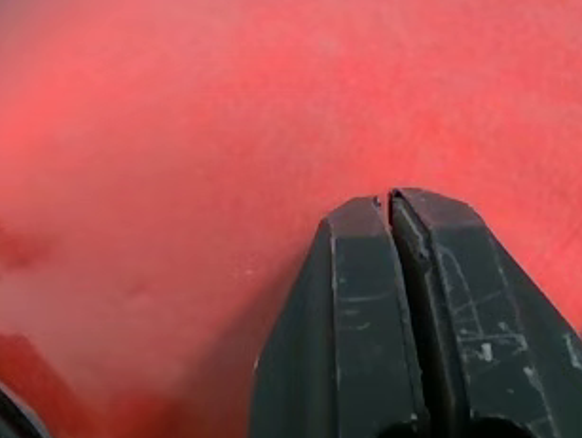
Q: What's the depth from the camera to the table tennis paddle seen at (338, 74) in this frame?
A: 126 mm.
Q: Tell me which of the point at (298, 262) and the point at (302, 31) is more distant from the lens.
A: The point at (302, 31).
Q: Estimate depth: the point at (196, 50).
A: 130 mm.
